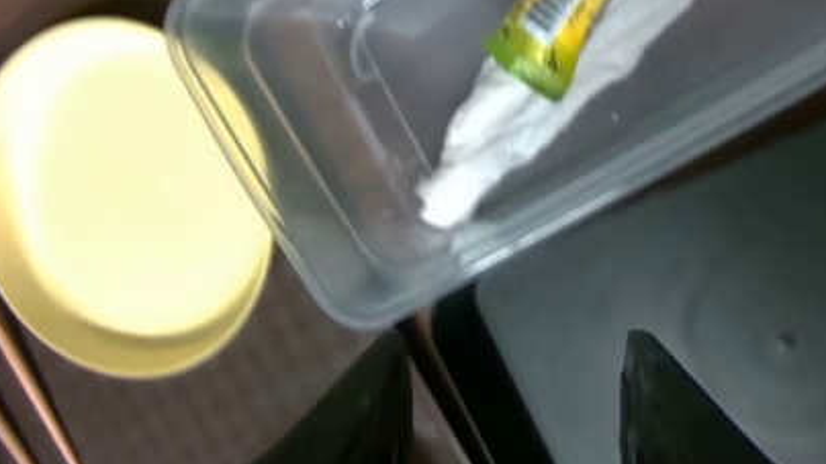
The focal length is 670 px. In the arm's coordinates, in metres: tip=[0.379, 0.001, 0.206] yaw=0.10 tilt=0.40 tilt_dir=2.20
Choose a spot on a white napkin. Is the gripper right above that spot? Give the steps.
White napkin: pixel (506, 123)
Spot straight below the gripper: (608, 188)
Gap right in the picture ≈ -0.042 m
Gap up in the picture ≈ 0.030 m
Picture right, in the arm's axes = (cos(yaw), sin(yaw)) = (cos(0.10), sin(0.10)) = (0.995, 0.100)
Picture up, in the arm's axes = (-sin(yaw), cos(yaw)) = (-0.100, 0.995)
Move = gap right * picture right + gap up * picture up = -0.042 * (0.995, 0.100) + 0.030 * (-0.100, 0.995) = (-0.045, 0.026) m
Goal = tip + move = (0.379, 0.001) + (-0.045, 0.026) = (0.334, 0.027) m
Distance to move = sqrt((-0.045)^2 + 0.026^2) = 0.052 m
Lined up (within 0.02 m)? 0.052 >= 0.02, so no
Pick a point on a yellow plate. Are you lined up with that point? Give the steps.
Yellow plate: pixel (125, 240)
Spot straight below the gripper: (608, 188)
Gap right in the picture ≈ -0.259 m
Gap up in the picture ≈ -0.036 m
Picture right, in the arm's axes = (cos(yaw), sin(yaw)) = (cos(0.10), sin(0.10)) = (0.995, 0.100)
Picture up, in the arm's axes = (-sin(yaw), cos(yaw)) = (-0.100, 0.995)
Move = gap right * picture right + gap up * picture up = -0.259 * (0.995, 0.100) + (-0.036) * (-0.100, 0.995) = (-0.254, -0.062) m
Goal = tip + move = (0.379, 0.001) + (-0.254, -0.062) = (0.125, -0.061) m
Distance to move = sqrt((-0.254)^2 + (-0.062)^2) = 0.261 m
Lined up (within 0.02 m)? 0.261 >= 0.02, so no
